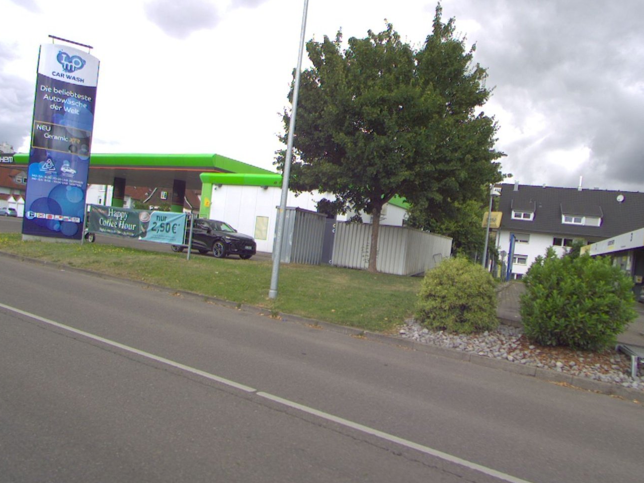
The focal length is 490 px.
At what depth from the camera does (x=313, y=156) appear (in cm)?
1623

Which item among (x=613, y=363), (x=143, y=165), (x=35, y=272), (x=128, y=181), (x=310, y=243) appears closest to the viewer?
(x=613, y=363)

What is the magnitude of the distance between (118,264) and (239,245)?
760 cm

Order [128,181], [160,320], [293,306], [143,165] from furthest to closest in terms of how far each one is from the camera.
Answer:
[128,181] > [143,165] > [293,306] > [160,320]

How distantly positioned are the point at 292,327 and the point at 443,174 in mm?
7751

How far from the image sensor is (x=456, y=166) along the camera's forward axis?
14.1 m

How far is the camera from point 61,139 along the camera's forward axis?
64.5 feet

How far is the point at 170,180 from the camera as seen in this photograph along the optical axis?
3856cm

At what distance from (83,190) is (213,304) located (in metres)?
12.1

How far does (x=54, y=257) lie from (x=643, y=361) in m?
15.9

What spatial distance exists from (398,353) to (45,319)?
5.56 meters

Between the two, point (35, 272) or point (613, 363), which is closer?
point (613, 363)

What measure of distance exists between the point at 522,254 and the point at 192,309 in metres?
58.5

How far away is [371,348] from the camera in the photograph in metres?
8.06

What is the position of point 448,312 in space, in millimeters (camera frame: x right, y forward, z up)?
(2367, 9005, -1279)

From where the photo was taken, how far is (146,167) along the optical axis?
3279 centimetres

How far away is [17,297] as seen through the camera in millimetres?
9263

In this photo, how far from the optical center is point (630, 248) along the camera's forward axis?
23686 millimetres

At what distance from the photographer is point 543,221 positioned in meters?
60.5

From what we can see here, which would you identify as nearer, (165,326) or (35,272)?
(165,326)

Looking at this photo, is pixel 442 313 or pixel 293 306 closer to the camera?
pixel 442 313

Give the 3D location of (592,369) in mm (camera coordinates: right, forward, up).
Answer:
(4117, 7269, -1876)

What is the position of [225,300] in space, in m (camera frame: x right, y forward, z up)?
(-2.12, 10.92, -1.27)
